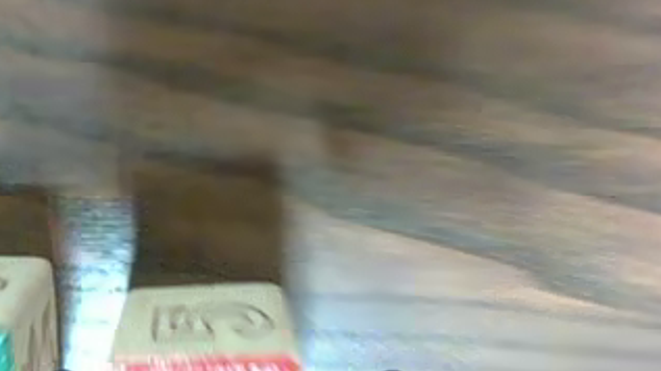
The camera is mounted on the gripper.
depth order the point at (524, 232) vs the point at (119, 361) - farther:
The point at (524, 232)
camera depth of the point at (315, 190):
5.1 inches
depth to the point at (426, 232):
5.4 inches
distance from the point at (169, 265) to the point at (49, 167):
1.2 inches
